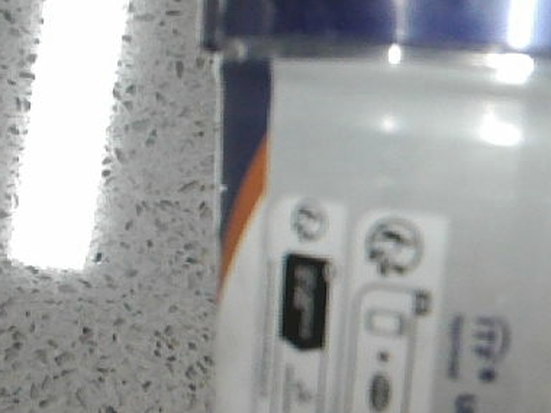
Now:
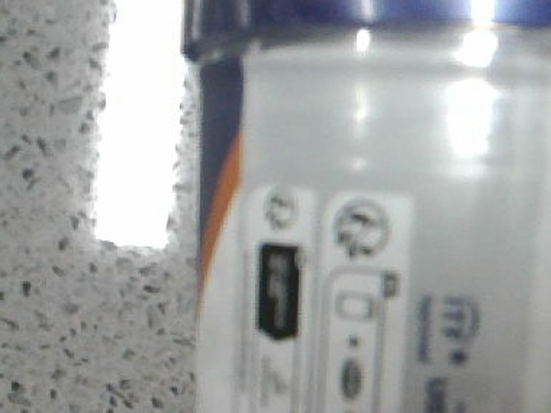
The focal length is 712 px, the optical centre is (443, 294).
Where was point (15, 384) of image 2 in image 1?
[87, 328]
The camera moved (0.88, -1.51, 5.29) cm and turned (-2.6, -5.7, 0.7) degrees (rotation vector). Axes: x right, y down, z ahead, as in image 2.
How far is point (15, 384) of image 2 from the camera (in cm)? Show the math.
In image 1: (87, 328)
Lens distortion: small
With the camera's turn undone = (87, 328) rotated by (2.6, 5.7, -0.7) degrees = (172, 299)
Disparity in x = 172 - 15 = 157 px
Pixels from centre = 172 - 443 = -271 px
Depth = (focal length * move right - pixels from centre * move ahead) / disparity = (712 * 0.88 - (-271) * 5.29) / 157 = (626.56 - (-1433.59)) / 157 = 2060.15 / 157 = 13.1 cm
